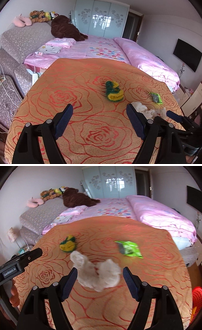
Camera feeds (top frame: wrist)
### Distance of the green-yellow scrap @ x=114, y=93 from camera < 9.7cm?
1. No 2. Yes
1.

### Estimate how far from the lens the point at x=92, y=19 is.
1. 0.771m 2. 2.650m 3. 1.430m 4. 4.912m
2.

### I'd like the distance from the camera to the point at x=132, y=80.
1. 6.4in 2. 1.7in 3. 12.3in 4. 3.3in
3.

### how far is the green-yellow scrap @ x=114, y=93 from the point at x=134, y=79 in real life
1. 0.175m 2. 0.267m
1.

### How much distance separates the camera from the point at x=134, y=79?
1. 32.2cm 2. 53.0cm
1.

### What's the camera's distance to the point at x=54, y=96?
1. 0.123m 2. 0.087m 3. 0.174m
3.

